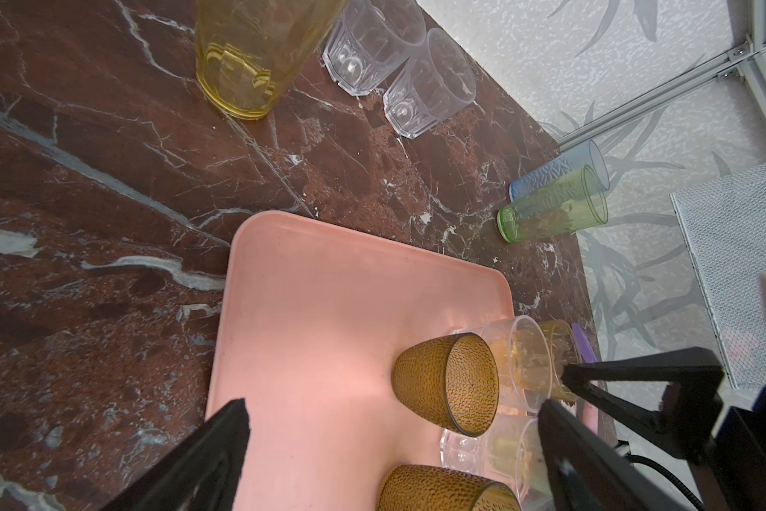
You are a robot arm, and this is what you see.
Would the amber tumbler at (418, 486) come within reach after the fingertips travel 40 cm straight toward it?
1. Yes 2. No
1. Yes
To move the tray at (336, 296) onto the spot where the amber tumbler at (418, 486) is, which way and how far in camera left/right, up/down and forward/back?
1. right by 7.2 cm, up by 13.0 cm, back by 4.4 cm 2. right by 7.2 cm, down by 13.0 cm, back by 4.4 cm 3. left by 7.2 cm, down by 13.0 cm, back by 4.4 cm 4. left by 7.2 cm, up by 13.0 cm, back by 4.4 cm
2. right by 7.2 cm, down by 13.0 cm, back by 4.4 cm
